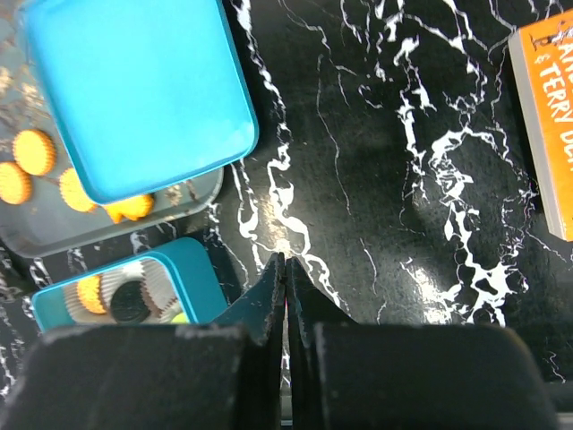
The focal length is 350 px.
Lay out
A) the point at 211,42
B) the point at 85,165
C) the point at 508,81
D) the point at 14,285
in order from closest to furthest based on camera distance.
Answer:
the point at 508,81 → the point at 211,42 → the point at 85,165 → the point at 14,285

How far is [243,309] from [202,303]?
9.57 inches

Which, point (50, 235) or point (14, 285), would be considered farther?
point (14, 285)

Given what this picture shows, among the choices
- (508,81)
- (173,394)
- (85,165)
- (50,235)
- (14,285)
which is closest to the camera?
(173,394)

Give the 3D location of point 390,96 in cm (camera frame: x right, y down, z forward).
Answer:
(7.9, -9.6, 27.2)

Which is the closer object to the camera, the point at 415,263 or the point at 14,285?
the point at 415,263

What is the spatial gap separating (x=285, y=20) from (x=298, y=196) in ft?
0.477

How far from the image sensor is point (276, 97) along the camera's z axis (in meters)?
0.299

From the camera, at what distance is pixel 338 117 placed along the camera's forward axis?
287 millimetres

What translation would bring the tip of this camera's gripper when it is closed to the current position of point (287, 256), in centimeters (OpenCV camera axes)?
(0.0, 1.6, 17.6)

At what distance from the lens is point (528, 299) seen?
0.273m

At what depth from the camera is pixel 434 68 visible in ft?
0.852

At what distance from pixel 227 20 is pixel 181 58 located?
0.169ft

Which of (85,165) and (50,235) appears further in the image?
(50,235)

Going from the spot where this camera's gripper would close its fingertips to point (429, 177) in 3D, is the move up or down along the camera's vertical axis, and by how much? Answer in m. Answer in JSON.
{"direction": "up", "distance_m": 0.052}

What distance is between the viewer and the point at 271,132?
306 mm

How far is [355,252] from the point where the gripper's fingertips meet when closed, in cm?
16.8

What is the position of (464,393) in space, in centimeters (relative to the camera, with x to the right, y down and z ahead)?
(1.5, 1.5, 3.0)

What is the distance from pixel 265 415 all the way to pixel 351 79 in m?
0.266

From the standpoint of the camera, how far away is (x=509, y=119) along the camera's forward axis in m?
0.252

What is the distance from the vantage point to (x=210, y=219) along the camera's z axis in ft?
1.120

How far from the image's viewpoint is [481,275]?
28.0 centimetres

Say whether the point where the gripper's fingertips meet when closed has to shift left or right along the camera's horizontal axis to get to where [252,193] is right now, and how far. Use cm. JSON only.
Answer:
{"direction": "left", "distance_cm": 3.2}

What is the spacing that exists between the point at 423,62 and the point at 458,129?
0.057 m

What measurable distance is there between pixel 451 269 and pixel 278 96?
0.203 m

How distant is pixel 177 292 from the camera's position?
0.973 ft

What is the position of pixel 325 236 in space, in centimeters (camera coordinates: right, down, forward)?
(3.1, 1.6, 31.1)
